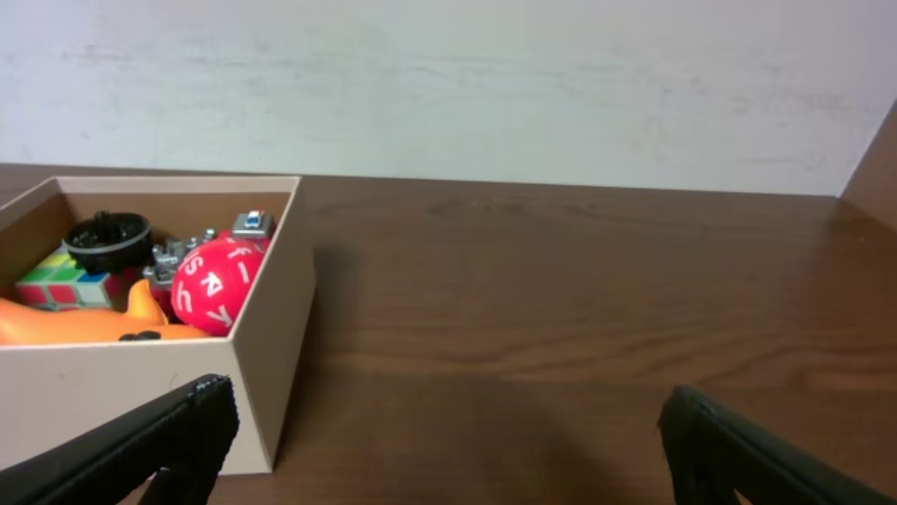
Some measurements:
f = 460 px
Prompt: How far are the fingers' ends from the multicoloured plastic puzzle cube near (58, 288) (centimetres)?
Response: About 33.5 cm straight-line.

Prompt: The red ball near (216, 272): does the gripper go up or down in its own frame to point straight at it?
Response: To aim directly at the red ball near (216, 272), the end effector must shift, in its own frame, down.

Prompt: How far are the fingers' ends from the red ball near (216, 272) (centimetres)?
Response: About 22.6 cm straight-line.

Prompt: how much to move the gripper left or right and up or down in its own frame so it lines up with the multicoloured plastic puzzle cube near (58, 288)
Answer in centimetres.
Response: The gripper should go 26.3 cm left and 7.9 cm down.

